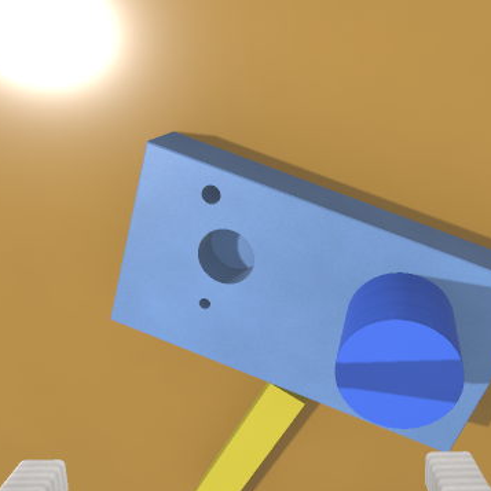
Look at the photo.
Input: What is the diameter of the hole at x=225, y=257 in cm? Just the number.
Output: 2.0
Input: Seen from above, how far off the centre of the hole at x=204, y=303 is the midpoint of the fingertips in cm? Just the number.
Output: 3.7
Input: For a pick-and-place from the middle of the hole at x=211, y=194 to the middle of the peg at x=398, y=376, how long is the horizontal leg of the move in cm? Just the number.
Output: 7.4
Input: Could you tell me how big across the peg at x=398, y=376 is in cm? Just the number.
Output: 3.5
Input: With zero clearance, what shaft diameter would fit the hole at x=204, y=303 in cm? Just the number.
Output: 0.4
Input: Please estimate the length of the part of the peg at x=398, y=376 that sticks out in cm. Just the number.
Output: 3.2
